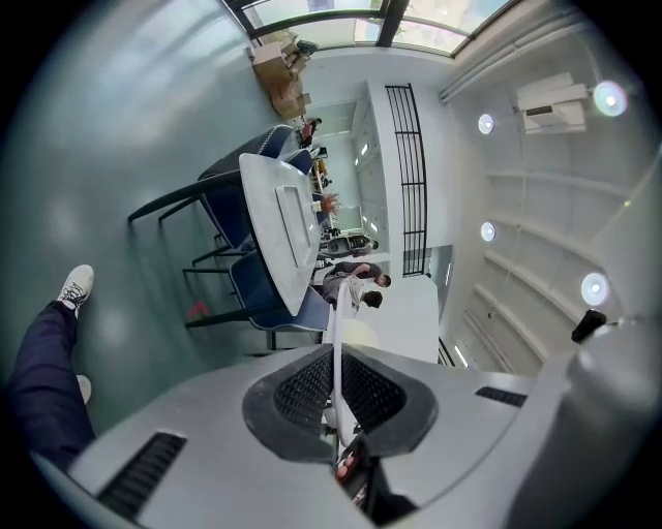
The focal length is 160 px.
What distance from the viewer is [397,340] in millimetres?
3016

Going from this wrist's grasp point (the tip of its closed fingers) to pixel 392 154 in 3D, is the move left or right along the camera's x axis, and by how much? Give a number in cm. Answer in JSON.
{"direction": "right", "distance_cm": 158.6}

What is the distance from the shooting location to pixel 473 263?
4.469 meters

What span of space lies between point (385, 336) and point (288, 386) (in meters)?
3.588

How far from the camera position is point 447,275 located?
16.417 ft

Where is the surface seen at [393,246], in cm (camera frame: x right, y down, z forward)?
(185.2, -61.1, 463.4)

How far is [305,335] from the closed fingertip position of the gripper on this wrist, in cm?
277.6

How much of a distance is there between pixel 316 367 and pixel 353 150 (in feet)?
24.593

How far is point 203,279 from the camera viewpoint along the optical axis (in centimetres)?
85.1

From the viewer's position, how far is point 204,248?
0.888 meters

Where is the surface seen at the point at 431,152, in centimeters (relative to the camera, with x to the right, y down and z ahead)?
(274.2, -318.4, 337.5)

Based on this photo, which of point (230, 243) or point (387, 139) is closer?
point (230, 243)

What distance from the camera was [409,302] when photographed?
3.917 metres

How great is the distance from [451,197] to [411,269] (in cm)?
261.7

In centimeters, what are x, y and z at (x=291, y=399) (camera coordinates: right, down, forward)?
(-2.1, 6.7, 6.3)

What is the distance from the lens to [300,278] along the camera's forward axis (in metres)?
0.740

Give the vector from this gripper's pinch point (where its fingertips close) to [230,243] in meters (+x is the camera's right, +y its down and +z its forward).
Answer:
(-0.511, -0.165, 0.570)

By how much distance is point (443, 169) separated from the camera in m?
3.537

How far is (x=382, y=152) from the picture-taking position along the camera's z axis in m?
3.567

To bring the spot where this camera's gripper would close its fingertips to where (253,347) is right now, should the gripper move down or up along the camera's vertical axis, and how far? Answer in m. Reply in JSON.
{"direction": "down", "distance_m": 0.684}

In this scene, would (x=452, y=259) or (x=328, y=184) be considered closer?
(x=452, y=259)

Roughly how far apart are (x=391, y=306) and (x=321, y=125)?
691.6 centimetres

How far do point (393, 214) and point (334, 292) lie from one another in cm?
350.3

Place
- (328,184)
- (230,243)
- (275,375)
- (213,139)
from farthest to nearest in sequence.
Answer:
(328,184) > (213,139) > (230,243) > (275,375)

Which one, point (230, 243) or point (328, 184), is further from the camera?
point (328, 184)

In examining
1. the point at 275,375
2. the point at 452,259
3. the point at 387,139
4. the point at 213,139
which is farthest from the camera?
the point at 452,259

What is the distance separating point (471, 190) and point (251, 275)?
5.963 metres
